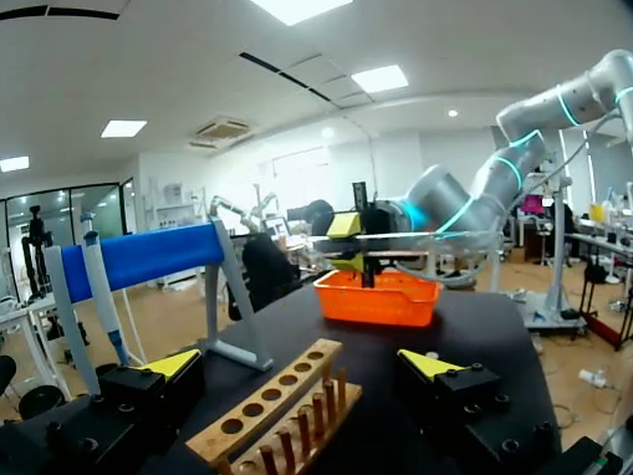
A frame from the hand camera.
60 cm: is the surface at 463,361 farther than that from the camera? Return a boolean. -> false
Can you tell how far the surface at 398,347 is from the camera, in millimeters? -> 460 mm
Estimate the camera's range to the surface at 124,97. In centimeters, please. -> 208.7 cm
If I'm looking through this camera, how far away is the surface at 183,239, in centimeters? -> 36.5 cm
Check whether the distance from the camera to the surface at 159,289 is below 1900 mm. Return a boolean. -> false
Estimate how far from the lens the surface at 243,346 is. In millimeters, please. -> 514 mm
